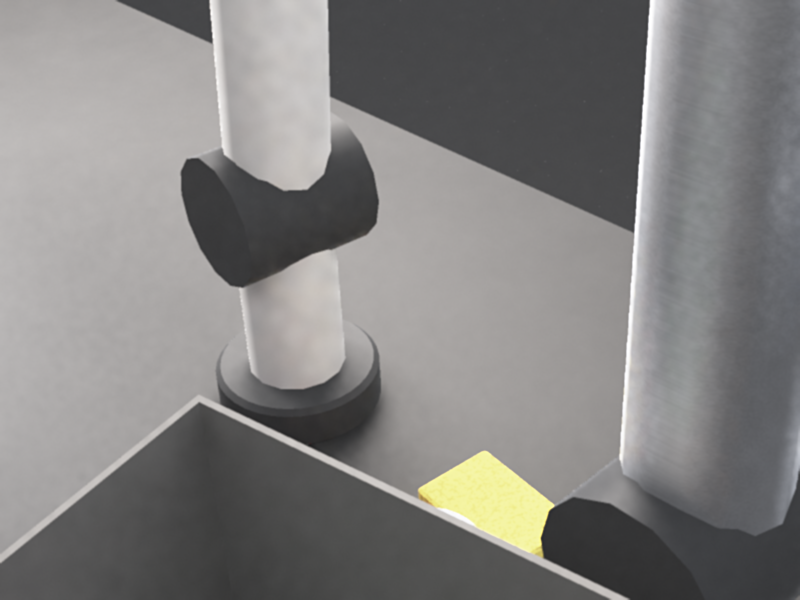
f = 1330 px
Operator: what is distance of the surface at [317, 352] to the camera
In metres, please.
Robot: 0.954 m
Operator: Range to the surface at [82, 584]? In metres, please.
Robot: 0.644 m
Operator: I need to know: is the surface at [624, 509] over 1 m from the camera? Answer yes or no.
Robot: No
Operator: please estimate depth for the surface at [462, 388]
In metres, please.
Robot: 1.014 m
Operator: Between the surface at [317, 352] and the surface at [315, 581], how far is it? In metres, please.
Robot: 0.280 m
